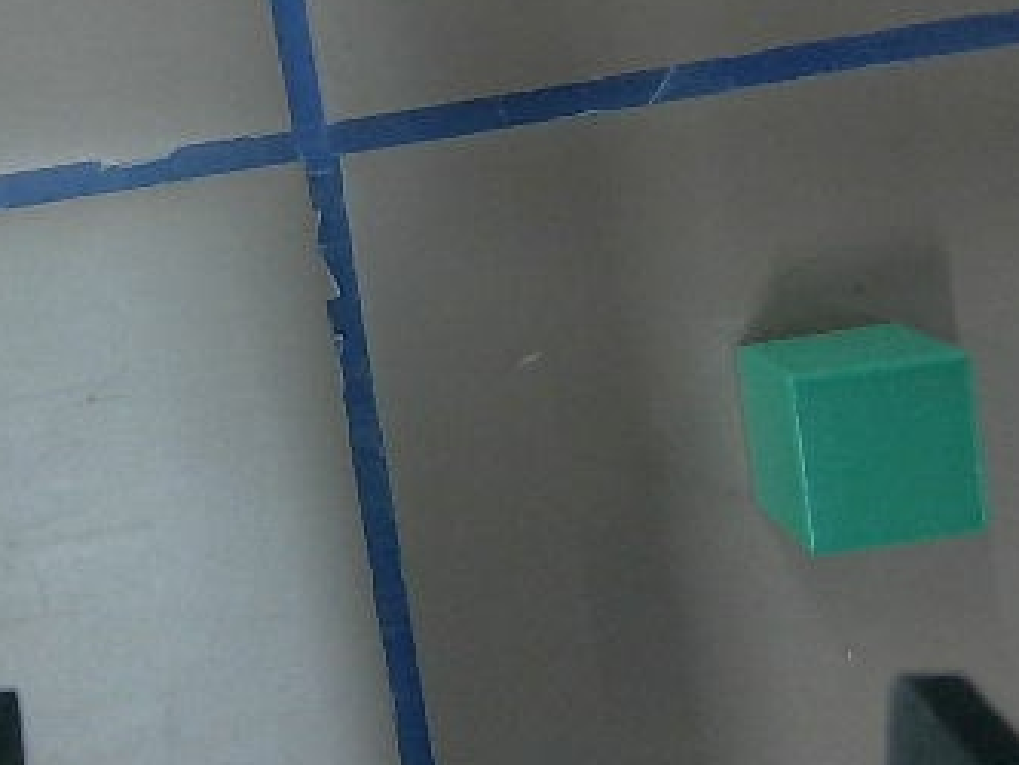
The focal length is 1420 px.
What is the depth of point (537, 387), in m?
0.418
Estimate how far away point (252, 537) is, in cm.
42.0
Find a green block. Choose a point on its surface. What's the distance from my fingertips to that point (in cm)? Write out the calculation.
Where the fingertips would meet: at (445, 716), depth ~ 16.0 cm
Green block: at (861, 423), depth ~ 36.7 cm
Forward = object depth - fingertip depth = 36.7 - 16.0 = 20.7 cm
Right of the fingertips ~ 12.4 cm
Down from the fingertips ~ -0.2 cm
Straight-line distance = sqrt(forward**2 + right**2 + down**2) = sqrt(20.7**2 + 12.4**2 + (-0.2)**2) = 24.1 cm
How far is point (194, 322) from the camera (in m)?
0.415
